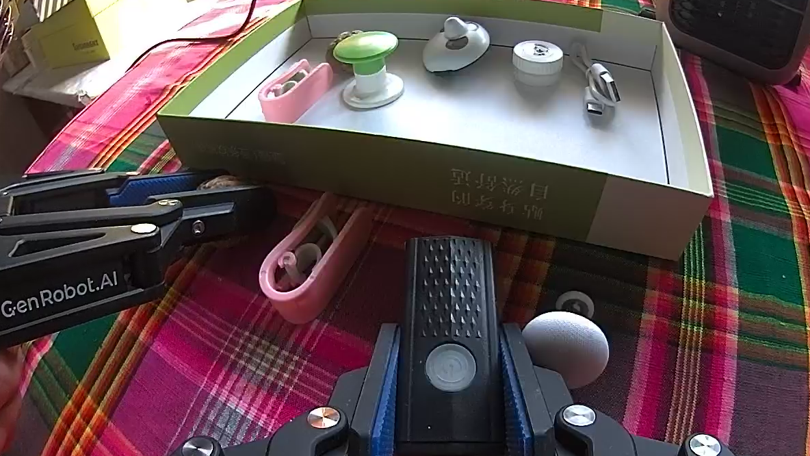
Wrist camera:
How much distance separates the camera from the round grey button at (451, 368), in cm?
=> It's about 10.2 cm away.
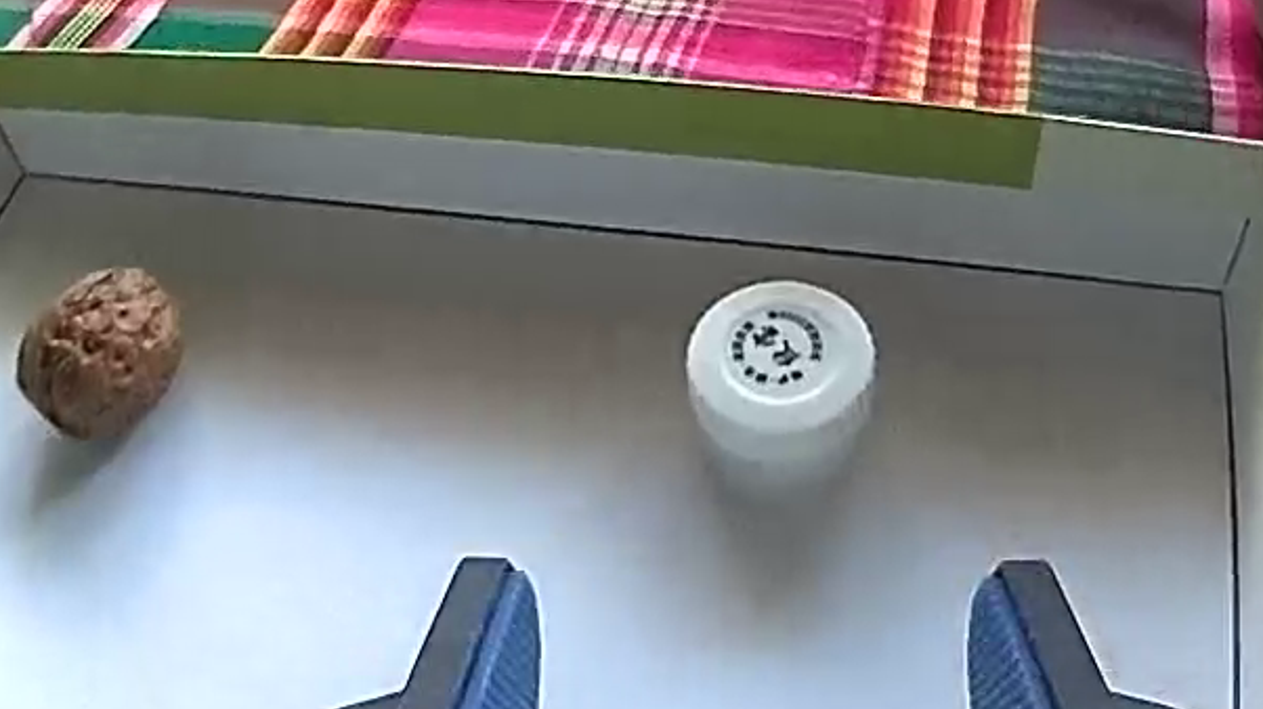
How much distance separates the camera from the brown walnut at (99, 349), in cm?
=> It's about 18.5 cm away.
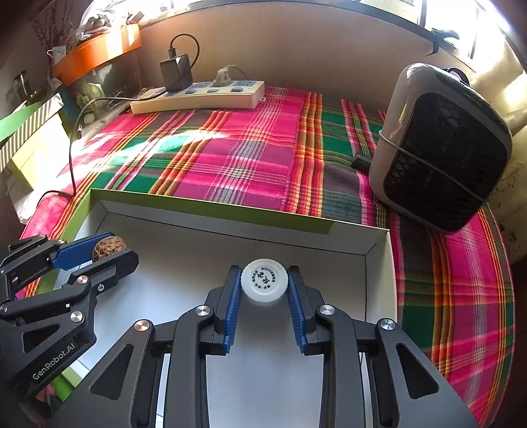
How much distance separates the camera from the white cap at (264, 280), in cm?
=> It's about 10.9 cm away.
